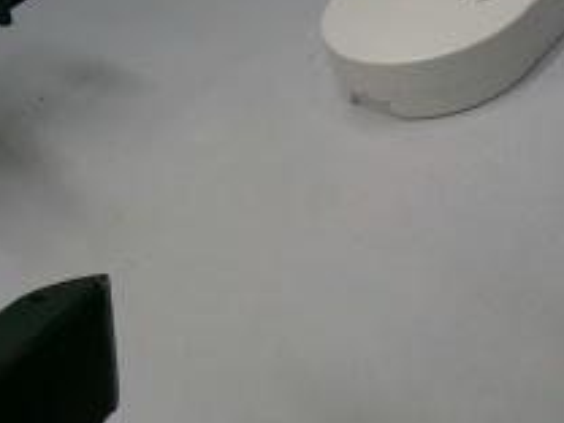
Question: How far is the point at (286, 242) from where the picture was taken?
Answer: 0.235 m or so.

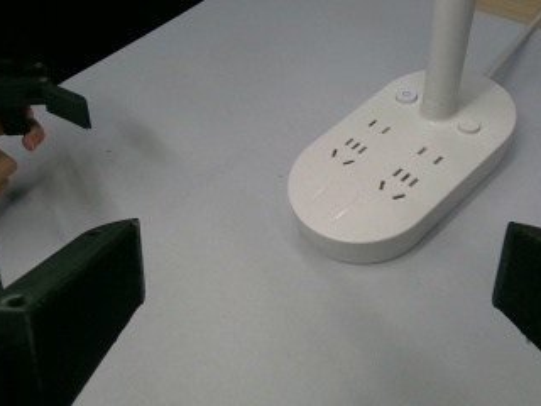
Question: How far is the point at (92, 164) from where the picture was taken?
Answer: 0.373 m or so.

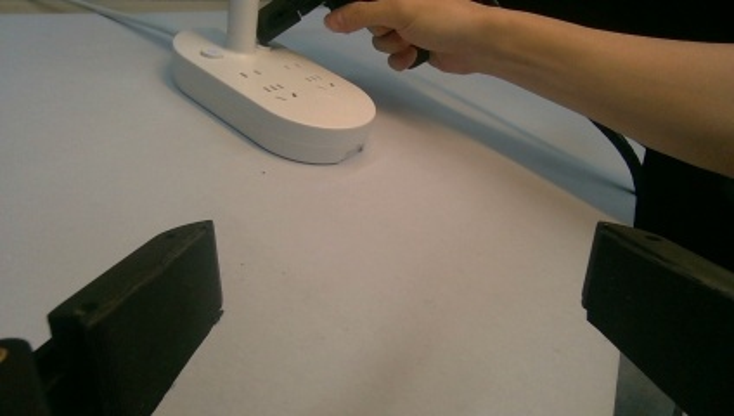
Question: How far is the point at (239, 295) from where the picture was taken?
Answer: 0.173 m or so.

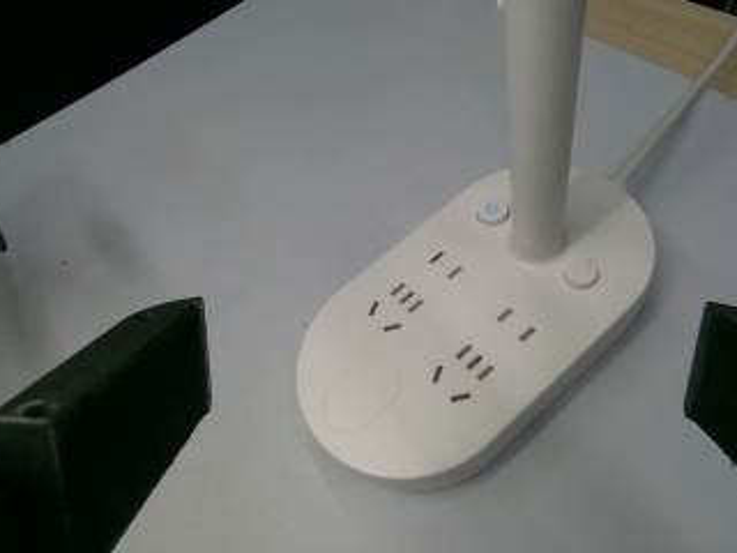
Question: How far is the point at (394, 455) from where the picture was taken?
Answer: 0.192 m or so.

